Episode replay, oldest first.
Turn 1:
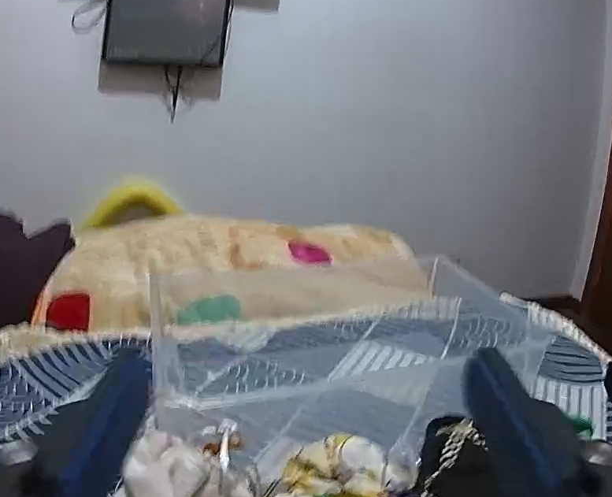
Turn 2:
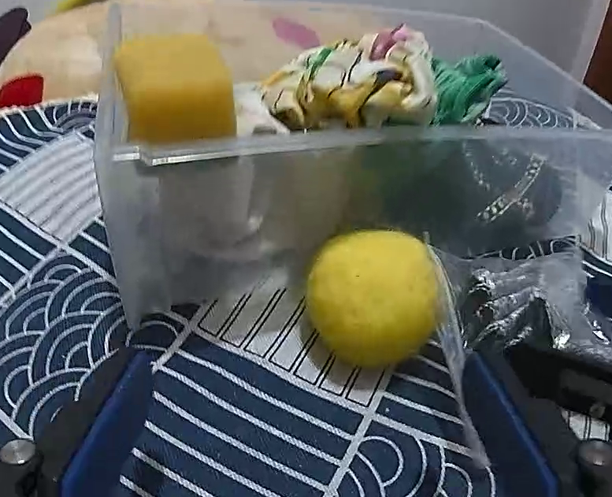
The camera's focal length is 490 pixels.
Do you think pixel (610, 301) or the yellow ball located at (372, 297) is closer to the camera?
The yellow ball located at (372, 297)
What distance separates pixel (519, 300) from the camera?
0.5 feet
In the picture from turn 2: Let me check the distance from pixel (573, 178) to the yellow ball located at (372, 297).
0.4 feet
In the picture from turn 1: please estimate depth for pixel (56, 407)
1.0 feet
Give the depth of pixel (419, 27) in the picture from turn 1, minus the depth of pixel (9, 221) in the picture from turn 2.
4.9 feet
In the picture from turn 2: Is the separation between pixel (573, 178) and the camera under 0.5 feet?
No
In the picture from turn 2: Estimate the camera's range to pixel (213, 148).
0.4 feet
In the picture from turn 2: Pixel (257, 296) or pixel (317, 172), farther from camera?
Pixel (257, 296)
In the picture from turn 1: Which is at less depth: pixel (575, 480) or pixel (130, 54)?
Pixel (575, 480)
